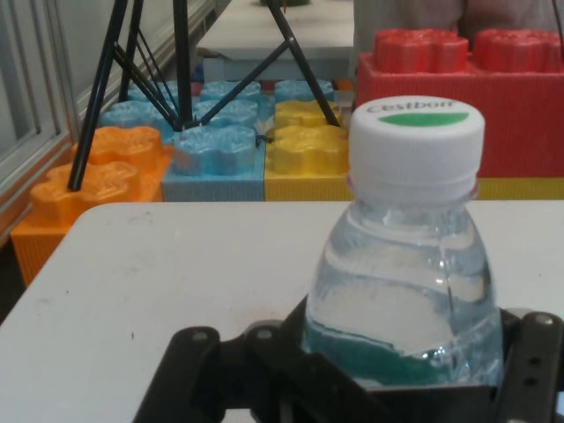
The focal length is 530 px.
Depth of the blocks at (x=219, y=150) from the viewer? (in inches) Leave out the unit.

30.8

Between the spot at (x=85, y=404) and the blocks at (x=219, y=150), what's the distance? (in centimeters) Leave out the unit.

52.3

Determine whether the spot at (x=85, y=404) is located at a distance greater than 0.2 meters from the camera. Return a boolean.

True

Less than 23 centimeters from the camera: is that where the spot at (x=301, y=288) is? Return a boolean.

False

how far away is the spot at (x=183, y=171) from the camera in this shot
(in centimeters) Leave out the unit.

79.5

